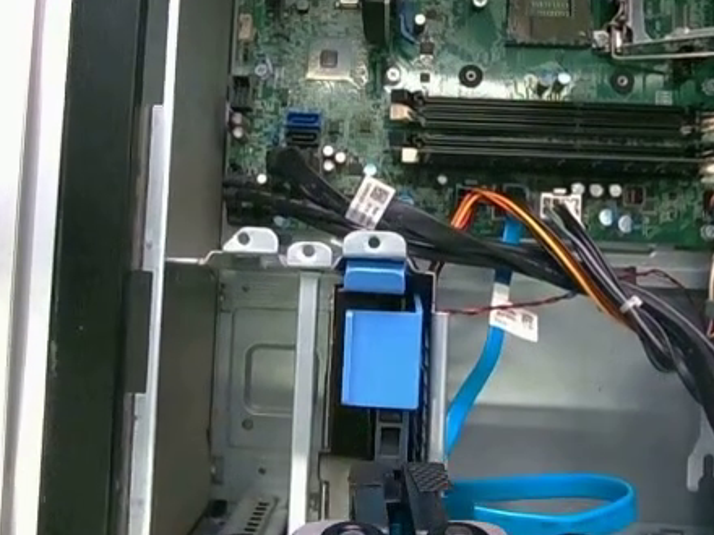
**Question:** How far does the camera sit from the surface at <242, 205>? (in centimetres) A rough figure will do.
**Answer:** 30 centimeters

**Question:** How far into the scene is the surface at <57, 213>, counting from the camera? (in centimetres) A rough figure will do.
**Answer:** 16 centimeters

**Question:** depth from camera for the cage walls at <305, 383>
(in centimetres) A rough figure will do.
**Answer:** 18 centimeters

